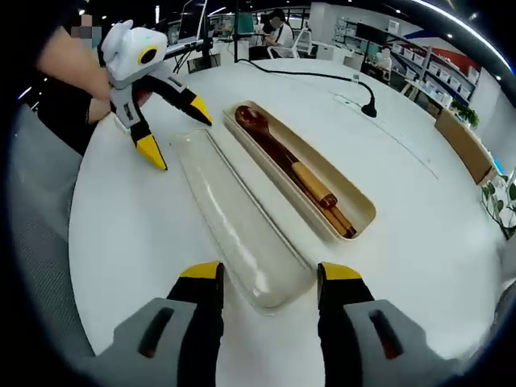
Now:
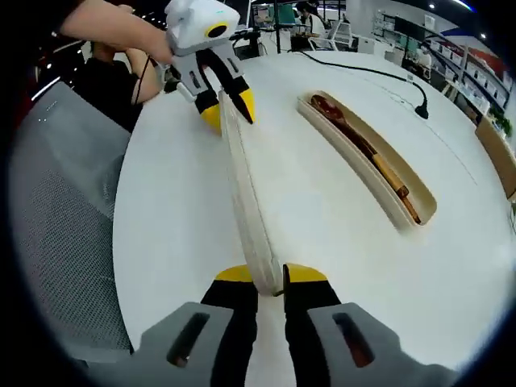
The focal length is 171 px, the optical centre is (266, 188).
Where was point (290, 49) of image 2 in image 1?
[246, 59]
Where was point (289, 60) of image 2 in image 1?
[233, 71]
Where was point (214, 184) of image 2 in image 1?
[138, 207]
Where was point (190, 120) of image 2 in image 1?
[128, 142]
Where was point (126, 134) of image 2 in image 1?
[79, 157]
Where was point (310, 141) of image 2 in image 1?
[228, 156]
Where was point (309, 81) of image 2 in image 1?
[246, 91]
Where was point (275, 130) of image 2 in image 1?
[197, 147]
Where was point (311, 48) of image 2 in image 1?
[269, 57]
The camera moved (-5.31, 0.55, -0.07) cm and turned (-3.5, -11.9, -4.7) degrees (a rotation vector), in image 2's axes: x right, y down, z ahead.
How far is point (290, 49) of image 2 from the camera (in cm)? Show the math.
In image 1: (246, 59)
Lens distortion: too large to triangulate
Estimated depth ≈ 162.6 cm
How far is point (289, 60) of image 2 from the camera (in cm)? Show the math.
In image 1: (233, 71)
Lens distortion: too large to triangulate
Estimated depth ≈ 43.1 cm
